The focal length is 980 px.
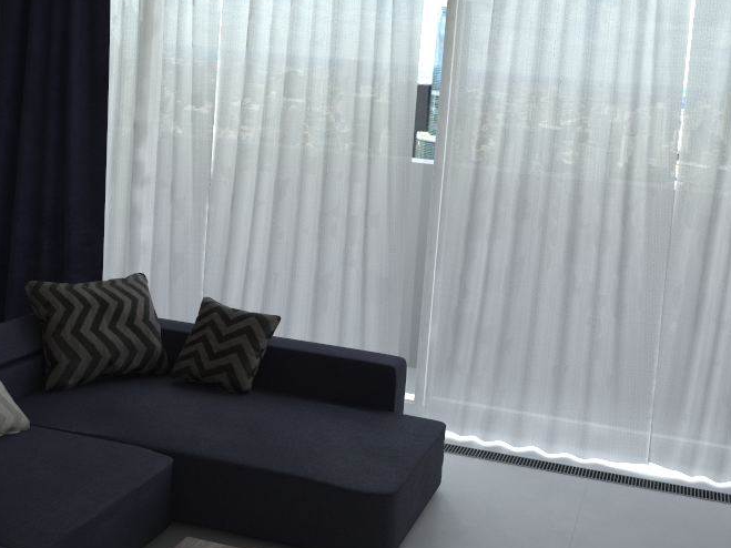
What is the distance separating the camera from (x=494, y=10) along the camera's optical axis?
14.9 feet

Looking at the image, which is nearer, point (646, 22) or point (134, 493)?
point (134, 493)

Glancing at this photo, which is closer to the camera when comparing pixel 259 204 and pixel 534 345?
pixel 534 345

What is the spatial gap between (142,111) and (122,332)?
4.55ft

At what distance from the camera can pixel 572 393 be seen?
4814 mm

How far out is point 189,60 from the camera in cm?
523

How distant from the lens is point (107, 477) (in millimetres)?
3579

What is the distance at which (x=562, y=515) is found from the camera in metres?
4.21

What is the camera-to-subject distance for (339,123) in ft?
16.4

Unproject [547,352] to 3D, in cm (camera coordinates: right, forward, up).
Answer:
(89, 483, -38)

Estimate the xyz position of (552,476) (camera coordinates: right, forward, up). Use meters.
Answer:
(0.87, 4.61, -0.93)

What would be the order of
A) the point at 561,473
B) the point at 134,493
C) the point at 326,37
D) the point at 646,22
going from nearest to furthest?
the point at 134,493, the point at 646,22, the point at 561,473, the point at 326,37

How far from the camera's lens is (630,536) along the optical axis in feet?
13.3

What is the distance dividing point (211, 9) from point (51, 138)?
1.17 meters

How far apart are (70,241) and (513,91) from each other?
258 centimetres

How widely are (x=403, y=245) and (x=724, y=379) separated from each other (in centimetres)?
168

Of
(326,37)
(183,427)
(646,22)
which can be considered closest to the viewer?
(183,427)

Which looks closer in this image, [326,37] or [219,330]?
[219,330]

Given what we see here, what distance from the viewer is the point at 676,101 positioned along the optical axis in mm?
4385

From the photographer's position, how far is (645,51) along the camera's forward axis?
439 centimetres

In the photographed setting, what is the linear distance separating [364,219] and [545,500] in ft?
5.35

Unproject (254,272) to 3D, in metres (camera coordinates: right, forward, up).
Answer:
(-0.59, 5.31, 0.01)

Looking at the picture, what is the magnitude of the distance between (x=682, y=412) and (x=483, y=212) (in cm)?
133
